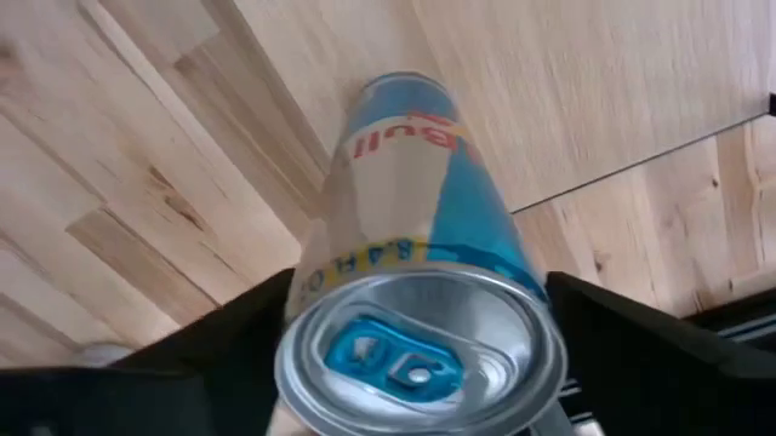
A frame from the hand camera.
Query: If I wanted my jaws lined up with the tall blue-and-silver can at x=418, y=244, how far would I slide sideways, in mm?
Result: left: 6
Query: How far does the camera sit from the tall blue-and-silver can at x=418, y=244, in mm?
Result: 69
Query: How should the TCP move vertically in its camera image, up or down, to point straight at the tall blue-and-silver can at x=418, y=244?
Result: up
